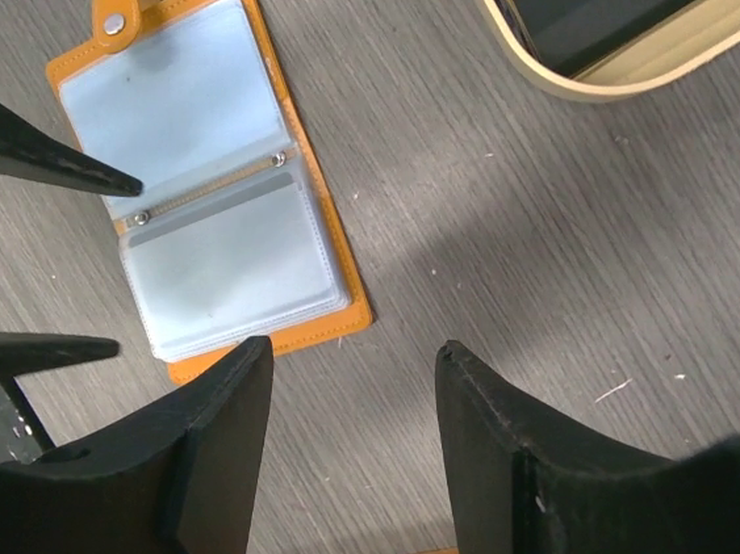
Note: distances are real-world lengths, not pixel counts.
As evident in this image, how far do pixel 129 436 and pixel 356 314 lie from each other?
16.1 centimetres

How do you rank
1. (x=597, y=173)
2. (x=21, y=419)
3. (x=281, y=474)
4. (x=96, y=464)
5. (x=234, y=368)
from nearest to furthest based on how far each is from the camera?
(x=96, y=464)
(x=234, y=368)
(x=597, y=173)
(x=281, y=474)
(x=21, y=419)

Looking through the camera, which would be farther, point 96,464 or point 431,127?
point 431,127

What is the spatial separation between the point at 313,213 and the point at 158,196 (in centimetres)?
7.4

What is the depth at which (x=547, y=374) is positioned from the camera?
9.12 inches

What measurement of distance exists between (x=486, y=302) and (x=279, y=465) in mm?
126

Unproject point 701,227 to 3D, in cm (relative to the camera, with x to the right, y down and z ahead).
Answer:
(12.1, -1.8, 20.9)

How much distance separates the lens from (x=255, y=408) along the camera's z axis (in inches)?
4.99

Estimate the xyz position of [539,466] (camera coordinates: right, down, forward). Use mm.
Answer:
(20, 22, 66)

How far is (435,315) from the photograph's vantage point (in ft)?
0.78

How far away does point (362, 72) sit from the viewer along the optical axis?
8.95 inches

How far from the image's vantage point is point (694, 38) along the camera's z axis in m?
0.19

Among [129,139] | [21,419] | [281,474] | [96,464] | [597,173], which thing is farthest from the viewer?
[21,419]

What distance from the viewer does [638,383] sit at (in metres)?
0.22

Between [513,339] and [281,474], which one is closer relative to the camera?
[513,339]

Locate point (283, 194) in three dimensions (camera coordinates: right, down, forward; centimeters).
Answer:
(-3.5, -3.3, 23.0)

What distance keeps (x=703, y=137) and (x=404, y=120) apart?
10.9cm

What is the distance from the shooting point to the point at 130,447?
0.251 ft

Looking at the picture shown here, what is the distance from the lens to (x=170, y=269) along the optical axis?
0.25 meters

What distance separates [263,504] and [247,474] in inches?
6.89

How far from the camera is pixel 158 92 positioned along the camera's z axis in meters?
0.24

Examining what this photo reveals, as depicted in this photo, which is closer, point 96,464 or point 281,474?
point 96,464

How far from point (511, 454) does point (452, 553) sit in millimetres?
204
